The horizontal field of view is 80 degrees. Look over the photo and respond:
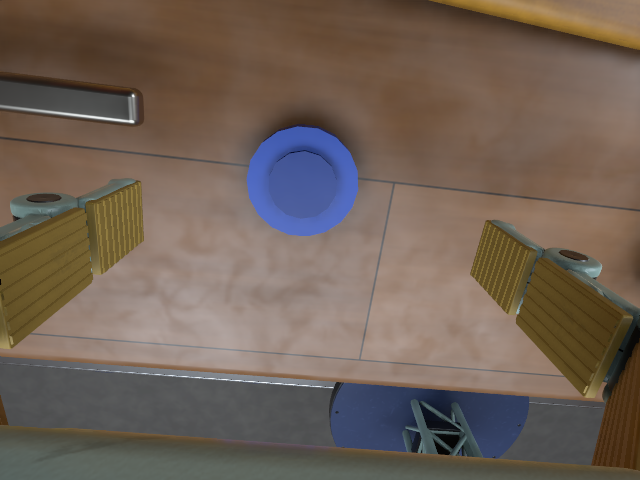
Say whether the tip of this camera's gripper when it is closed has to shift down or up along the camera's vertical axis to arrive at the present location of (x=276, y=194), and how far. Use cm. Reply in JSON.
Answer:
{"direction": "up", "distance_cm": 2.1}

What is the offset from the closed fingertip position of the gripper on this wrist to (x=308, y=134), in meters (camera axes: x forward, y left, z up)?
(0.013, 0.004, 0.054)

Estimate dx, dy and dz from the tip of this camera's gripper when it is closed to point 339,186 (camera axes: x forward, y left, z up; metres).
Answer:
(0.025, -0.014, 0.026)

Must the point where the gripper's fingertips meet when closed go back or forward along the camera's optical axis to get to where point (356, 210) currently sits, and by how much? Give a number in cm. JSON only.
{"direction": "forward", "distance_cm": 4.8}

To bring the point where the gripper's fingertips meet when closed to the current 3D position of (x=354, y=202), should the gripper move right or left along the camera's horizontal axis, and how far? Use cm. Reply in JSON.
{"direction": "right", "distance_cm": 2.5}

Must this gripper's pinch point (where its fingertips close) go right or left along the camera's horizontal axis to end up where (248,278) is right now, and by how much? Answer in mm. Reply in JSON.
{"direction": "left", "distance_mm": 47}

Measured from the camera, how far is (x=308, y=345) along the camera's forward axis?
0.287 m

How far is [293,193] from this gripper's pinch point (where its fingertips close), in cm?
3.3

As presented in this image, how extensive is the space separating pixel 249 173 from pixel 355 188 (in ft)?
0.206

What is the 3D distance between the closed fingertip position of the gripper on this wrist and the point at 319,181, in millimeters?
34

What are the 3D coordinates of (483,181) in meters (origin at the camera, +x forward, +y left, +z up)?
(0.243, -0.105, 0.037)

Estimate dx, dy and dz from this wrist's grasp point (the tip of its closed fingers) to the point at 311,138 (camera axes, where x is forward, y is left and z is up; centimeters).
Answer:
(1.4, 0.2, 5.2)

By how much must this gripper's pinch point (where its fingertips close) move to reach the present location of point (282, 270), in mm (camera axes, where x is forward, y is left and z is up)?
(62, 23, -27)

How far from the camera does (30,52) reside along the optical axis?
8.21 inches

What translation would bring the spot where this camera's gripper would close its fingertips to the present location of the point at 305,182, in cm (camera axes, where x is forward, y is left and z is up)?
(1.9, 0.6, 2.8)

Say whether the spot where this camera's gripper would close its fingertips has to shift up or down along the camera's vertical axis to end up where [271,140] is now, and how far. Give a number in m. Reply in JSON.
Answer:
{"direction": "up", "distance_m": 0.051}

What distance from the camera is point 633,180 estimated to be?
245 millimetres

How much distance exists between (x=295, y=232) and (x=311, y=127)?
6.3cm

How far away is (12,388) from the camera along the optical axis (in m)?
1.191

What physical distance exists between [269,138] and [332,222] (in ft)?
0.203
